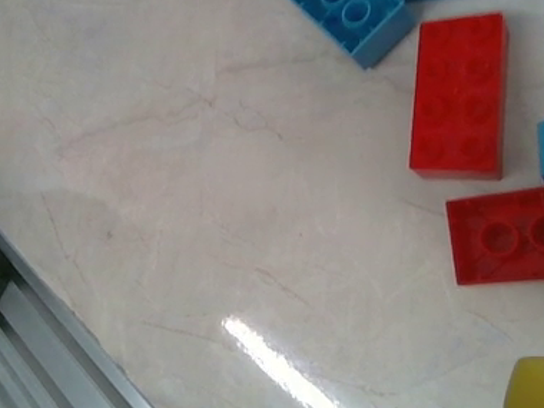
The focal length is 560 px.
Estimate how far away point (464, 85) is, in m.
0.219
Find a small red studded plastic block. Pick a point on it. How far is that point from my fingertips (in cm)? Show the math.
Where the fingertips would meet: pixel (224, 390), depth ≈ 9.3 cm
Small red studded plastic block: pixel (458, 103), depth ≈ 21.9 cm
Forward = object depth - fingertip depth = 21.9 - 9.3 = 12.6 cm
Right of the fingertips ≈ 9.4 cm
Down from the fingertips ≈ -6.4 cm
Distance = sqrt(forward^2 + right^2 + down^2) = sqrt(12.6^2 + 9.4^2 + (-6.4)^2) = 17.0 cm
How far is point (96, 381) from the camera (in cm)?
31.8
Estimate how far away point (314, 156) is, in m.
0.269
